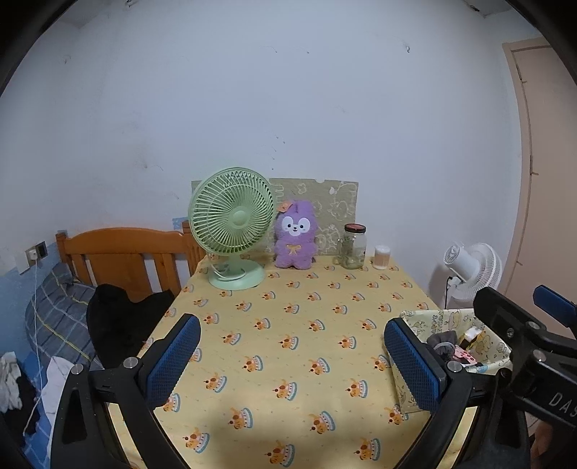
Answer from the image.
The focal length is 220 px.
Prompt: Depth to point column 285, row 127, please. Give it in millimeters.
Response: About 662 mm

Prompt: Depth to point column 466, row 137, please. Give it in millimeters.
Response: About 653 mm

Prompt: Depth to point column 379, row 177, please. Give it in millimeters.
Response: About 733 mm

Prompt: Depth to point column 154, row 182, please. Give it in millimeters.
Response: About 699 mm

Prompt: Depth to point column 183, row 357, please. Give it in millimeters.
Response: About 87 mm

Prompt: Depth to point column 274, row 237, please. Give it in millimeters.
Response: About 799 mm

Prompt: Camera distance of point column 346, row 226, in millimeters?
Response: About 706 mm

